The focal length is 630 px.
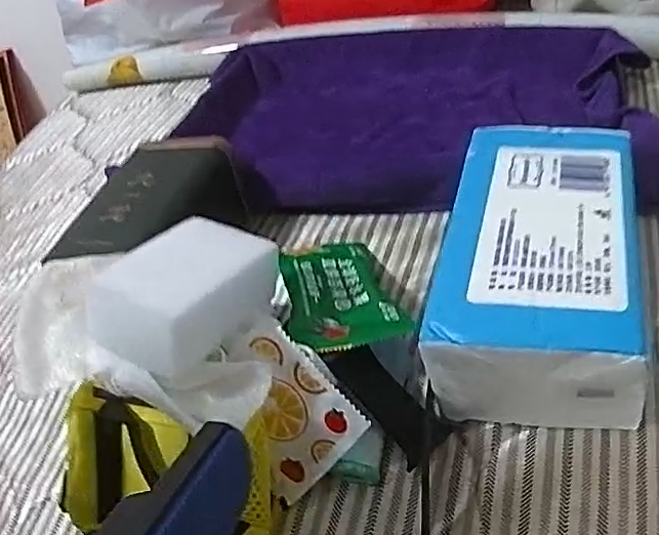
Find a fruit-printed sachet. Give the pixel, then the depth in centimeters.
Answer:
(294, 417), 26.3 centimeters

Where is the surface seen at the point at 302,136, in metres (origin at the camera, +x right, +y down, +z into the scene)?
(-0.023, -0.100, 0.485)

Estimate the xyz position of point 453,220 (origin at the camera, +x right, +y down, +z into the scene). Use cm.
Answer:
(5.7, -2.2, 28.8)

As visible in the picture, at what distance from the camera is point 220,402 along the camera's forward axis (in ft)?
0.801

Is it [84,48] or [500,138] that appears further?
[84,48]

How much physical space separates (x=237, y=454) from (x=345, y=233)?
29.4 cm

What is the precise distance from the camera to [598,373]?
8.82 inches

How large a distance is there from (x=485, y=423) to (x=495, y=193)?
0.109 meters

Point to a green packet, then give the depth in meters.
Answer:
[342, 294], 0.316 meters

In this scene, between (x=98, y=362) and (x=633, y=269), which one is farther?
(x=98, y=362)

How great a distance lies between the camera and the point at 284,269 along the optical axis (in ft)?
1.163

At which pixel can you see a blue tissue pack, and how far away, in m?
(541, 274), 0.247 m

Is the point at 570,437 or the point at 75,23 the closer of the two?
the point at 570,437

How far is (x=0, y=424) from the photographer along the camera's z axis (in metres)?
0.349

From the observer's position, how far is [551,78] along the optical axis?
46.8 cm

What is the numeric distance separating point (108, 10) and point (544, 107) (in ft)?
1.560

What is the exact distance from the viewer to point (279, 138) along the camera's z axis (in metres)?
0.493

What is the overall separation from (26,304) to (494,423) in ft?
0.775

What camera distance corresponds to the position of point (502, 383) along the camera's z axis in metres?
0.243

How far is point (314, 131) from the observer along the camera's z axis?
1.600 ft
